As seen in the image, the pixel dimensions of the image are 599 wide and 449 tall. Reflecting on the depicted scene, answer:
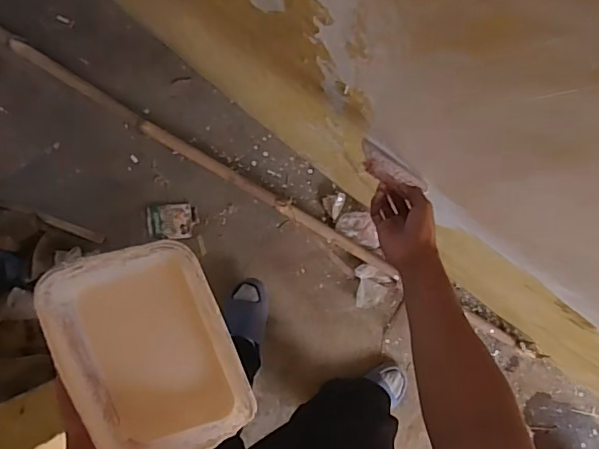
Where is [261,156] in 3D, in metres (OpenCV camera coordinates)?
(-0.097, -0.181, 1.379)

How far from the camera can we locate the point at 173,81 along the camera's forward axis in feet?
4.655

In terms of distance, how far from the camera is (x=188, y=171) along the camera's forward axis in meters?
1.372

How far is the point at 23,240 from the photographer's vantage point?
1274 mm

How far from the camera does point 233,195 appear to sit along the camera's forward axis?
1.354m

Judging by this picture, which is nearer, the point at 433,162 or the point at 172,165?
the point at 433,162

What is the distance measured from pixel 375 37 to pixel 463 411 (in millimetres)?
353

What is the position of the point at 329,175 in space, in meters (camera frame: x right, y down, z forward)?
(0.087, -0.130, 1.343)

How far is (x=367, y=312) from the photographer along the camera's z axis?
52.07 inches

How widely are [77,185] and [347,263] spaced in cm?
75.1

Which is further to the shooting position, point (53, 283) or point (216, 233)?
point (216, 233)

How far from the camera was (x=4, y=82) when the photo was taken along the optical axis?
1.409 m

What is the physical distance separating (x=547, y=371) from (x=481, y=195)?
0.909 meters

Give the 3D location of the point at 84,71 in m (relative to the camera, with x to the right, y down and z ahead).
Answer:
(-0.557, -0.394, 1.399)

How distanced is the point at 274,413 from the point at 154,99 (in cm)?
91.1

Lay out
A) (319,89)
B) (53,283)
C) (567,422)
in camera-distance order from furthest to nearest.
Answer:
(567,422), (319,89), (53,283)

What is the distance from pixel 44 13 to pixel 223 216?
69.3 cm

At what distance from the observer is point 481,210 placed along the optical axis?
66.9 cm

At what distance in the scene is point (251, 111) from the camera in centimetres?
136.7

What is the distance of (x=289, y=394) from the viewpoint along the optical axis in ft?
4.337

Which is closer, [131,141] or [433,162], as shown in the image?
[433,162]

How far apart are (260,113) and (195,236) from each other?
0.373 m

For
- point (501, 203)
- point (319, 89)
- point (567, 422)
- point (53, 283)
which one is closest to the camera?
point (53, 283)
